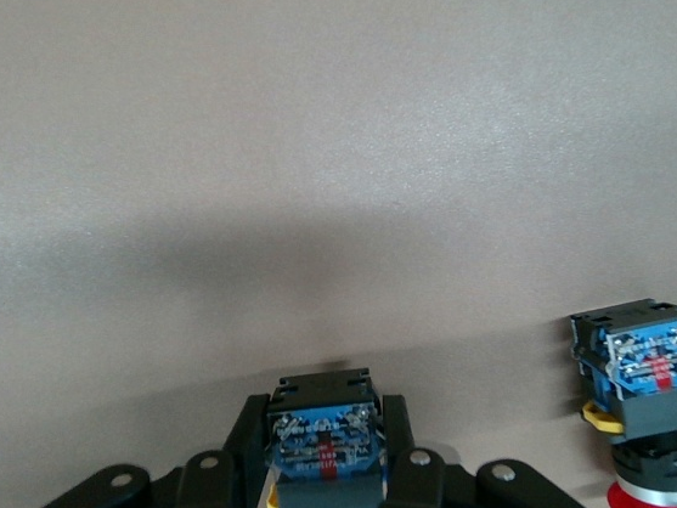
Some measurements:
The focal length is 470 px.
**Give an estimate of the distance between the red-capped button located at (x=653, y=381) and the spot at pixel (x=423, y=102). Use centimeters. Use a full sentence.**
The red-capped button located at (x=653, y=381) and the spot at pixel (x=423, y=102) sit about 12.3 cm from each other.

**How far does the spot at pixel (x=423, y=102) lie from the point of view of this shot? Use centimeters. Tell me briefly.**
The depth of the spot at pixel (x=423, y=102) is 16.9 cm.

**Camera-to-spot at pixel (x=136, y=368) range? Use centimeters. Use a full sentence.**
The spot at pixel (x=136, y=368) is at a depth of 18.5 cm.

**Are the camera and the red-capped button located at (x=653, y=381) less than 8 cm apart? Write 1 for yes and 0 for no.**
0

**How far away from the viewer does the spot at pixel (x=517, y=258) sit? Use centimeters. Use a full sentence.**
Seen from the camera, the spot at pixel (x=517, y=258) lies at a depth of 17.4 cm.

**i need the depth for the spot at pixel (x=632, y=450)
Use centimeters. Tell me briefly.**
The depth of the spot at pixel (x=632, y=450) is 15.8 cm.

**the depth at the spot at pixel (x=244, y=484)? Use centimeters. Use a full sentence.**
The picture puts the spot at pixel (x=244, y=484) at a depth of 12.5 cm.

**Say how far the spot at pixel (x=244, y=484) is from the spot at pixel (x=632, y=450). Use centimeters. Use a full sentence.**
distance from the spot at pixel (x=244, y=484) to the spot at pixel (x=632, y=450) is roughly 13.1 cm

